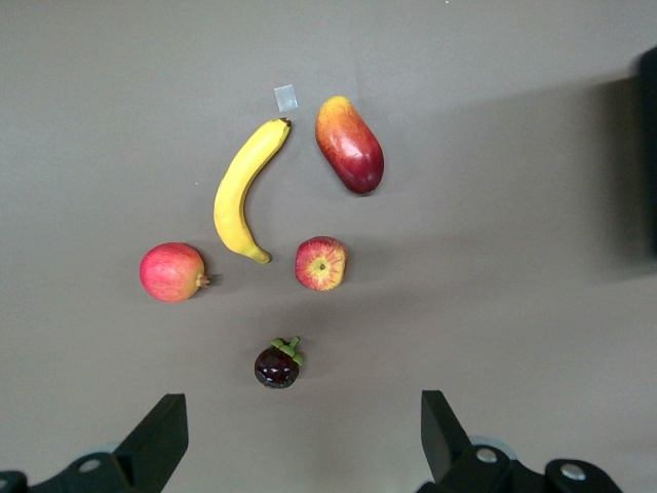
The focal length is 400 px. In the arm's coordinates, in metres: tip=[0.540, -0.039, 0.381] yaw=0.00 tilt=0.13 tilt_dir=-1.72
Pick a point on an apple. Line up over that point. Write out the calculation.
Apple: at (320, 263)
Where the gripper would land: (328, 241)
Error right in the image ≈ -0.010 m
Error up in the image ≈ -0.025 m
Image right, in the arm's axes = (cos(yaw), sin(yaw)) = (cos(0.00), sin(0.00)) = (1.000, 0.000)
Image up, in the arm's axes = (-sin(yaw), cos(yaw)) = (0.000, 1.000)
Move = error right × image right + error up × image up = -0.010 × (1.000, 0.000) + (-0.025) × (0.000, 1.000) = (-0.010, -0.025) m
Target = tip + move = (0.540, -0.039) + (-0.010, -0.025) = (0.530, -0.064) m
Distance to move = √((-0.010)² + (-0.025)²) = 0.027 m
Lined up before moving (within 0.02 m)? 0.027 ≥ 0.02, so no
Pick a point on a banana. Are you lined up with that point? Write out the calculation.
Banana: at (244, 191)
Where the gripper would land: (328, 241)
Error right in the image ≈ -0.107 m
Error up in the image ≈ 0.062 m
Image right, in the arm's axes = (cos(yaw), sin(yaw)) = (cos(0.00), sin(0.00)) = (1.000, 0.000)
Image up, in the arm's axes = (-sin(yaw), cos(yaw)) = (0.000, 1.000)
Move = error right × image right + error up × image up = -0.107 × (1.000, 0.000) + 0.062 × (0.000, 1.000) = (-0.107, 0.062) m
Target = tip + move = (0.540, -0.039) + (-0.107, 0.062) = (0.433, 0.023) m
Distance to move = √((-0.107)² + 0.062²) = 0.124 m
Lined up (within 0.02 m)? 0.124 ≥ 0.02, so no
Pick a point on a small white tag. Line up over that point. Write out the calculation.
Small white tag: at (287, 98)
Where the gripper would land: (328, 241)
Error right in the image ≈ -0.050 m
Error up in the image ≈ 0.178 m
Image right, in the arm's axes = (cos(yaw), sin(yaw)) = (cos(0.00), sin(0.00)) = (1.000, 0.000)
Image up, in the arm's axes = (-sin(yaw), cos(yaw)) = (0.000, 1.000)
Move = error right × image right + error up × image up = -0.050 × (1.000, 0.000) + 0.178 × (0.000, 1.000) = (-0.050, 0.178) m
Target = tip + move = (0.540, -0.039) + (-0.050, 0.178) = (0.490, 0.139) m
Distance to move = √((-0.050)² + 0.178²) = 0.185 m
Lined up before moving (within 0.02 m)? 0.185 ≥ 0.02, so no
